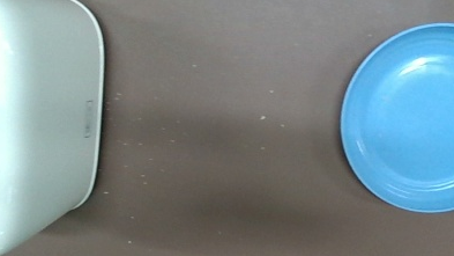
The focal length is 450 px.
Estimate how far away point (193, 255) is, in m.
0.527
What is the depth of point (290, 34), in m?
0.471
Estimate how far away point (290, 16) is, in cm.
46.7
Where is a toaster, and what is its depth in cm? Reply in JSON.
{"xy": [12, 37], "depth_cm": 32.1}
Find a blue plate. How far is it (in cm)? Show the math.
Pixel: (436, 124)
Opposite edges: (436, 23), (436, 211)
Size in pixels = 211 - 23 = 188 px
Real size ≈ 20.0 cm
Distance from the camera = focal length × real size / size in pixels = 450 × 20.0 / 188 = 47.9 cm
